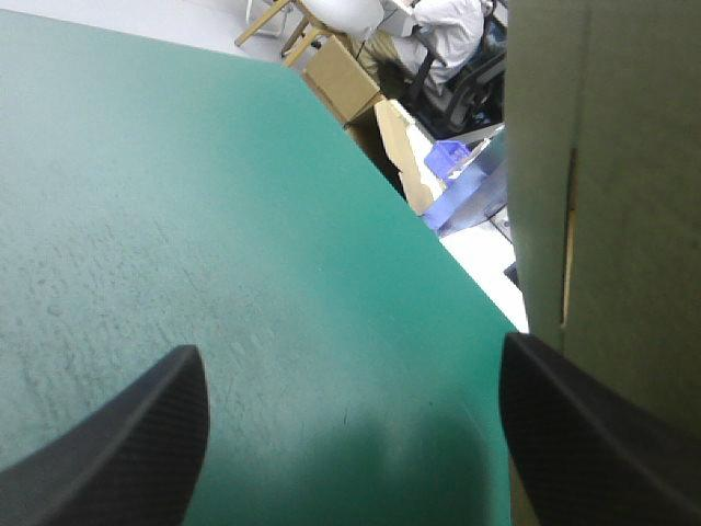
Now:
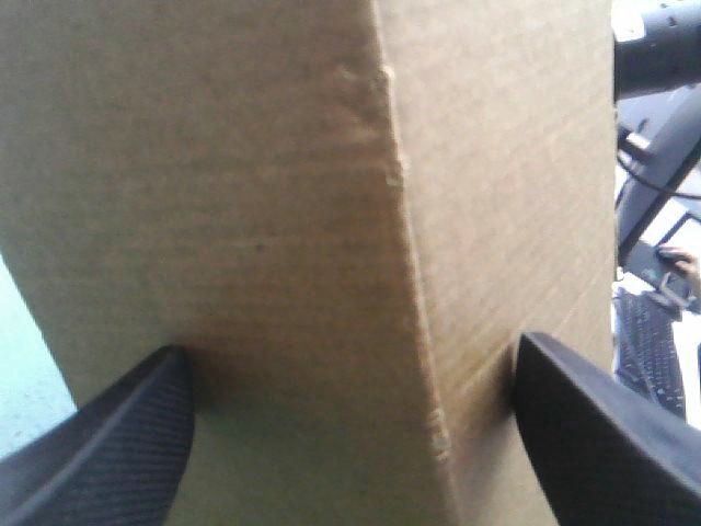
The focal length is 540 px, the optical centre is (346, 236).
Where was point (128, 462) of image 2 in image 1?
on the gripper
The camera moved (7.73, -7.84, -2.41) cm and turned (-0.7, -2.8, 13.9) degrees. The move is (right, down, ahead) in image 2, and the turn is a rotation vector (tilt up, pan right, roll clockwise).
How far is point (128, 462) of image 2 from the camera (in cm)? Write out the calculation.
Match in image 1: it moves with the camera, so can't triangulate
Depth by eye ≈ 8.9 cm
